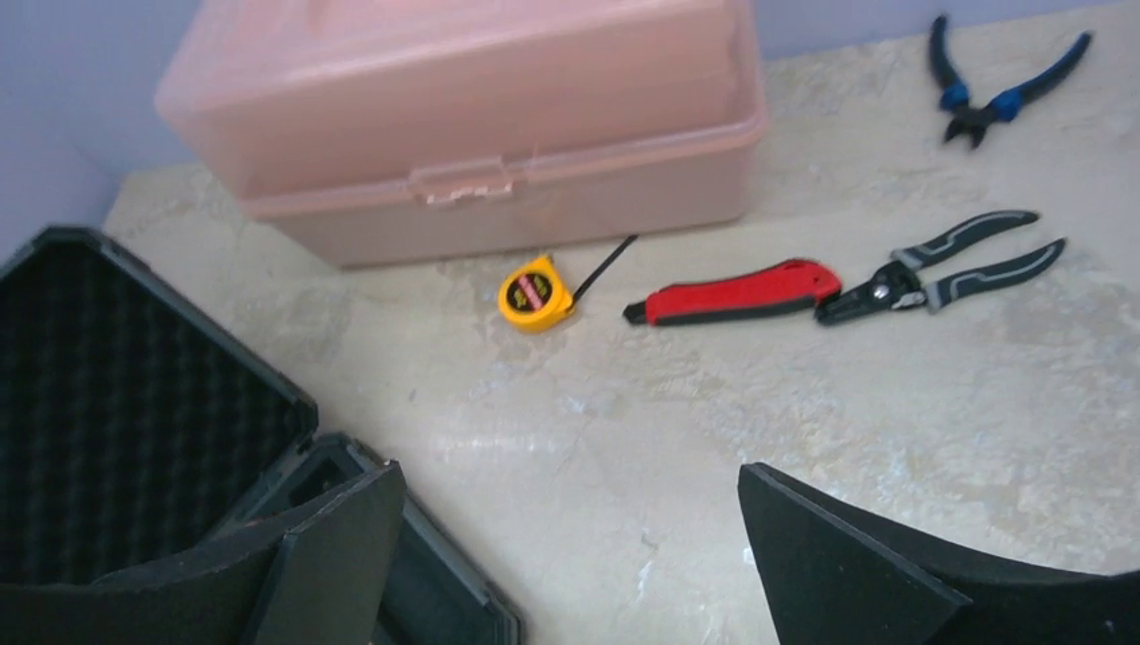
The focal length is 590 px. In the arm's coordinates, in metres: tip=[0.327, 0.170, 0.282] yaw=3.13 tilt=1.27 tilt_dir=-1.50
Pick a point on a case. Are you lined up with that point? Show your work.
Case: pixel (164, 462)
Spot straight below the gripper: (687, 589)
Gap right in the image ≈ -0.355 m
Gap up in the image ≈ 0.088 m
Image right, in the arm's axes = (cos(yaw), sin(yaw)) = (cos(3.13), sin(3.13)) = (-1.000, 0.012)
Image up, in the arm's axes = (-sin(yaw), cos(yaw)) = (-0.012, -1.000)
Move = gap right · image right + gap up · image up = -0.355 · (-1.000, 0.012) + 0.088 · (-0.012, -1.000) = (0.354, -0.092) m
Goal = tip + move = (0.327, 0.170) + (0.354, -0.092) = (0.681, 0.078) m
Length of the move = √(0.354² + (-0.092)²) = 0.366 m
Lined up (within 0.02 m)? 0.366 ≥ 0.02, so no
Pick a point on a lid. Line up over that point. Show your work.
Lid: pixel (425, 94)
Spot straight below the gripper: (687, 589)
Gap right in the image ≈ -0.119 m
Gap up in the image ≈ 0.282 m
Image right, in the arm's axes = (cos(yaw), sin(yaw)) = (cos(3.13), sin(3.13)) = (-1.000, 0.012)
Image up, in the arm's axes = (-sin(yaw), cos(yaw)) = (-0.012, -1.000)
Move = gap right · image right + gap up · image up = -0.119 · (-1.000, 0.012) + 0.282 · (-0.012, -1.000) = (0.116, -0.283) m
Goal = tip + move = (0.327, 0.170) + (0.116, -0.283) = (0.443, -0.113) m
Length of the move = √(0.116² + (-0.283)²) = 0.306 m
Lined up before moving (within 0.02 m)? 0.306 ≥ 0.02, so no
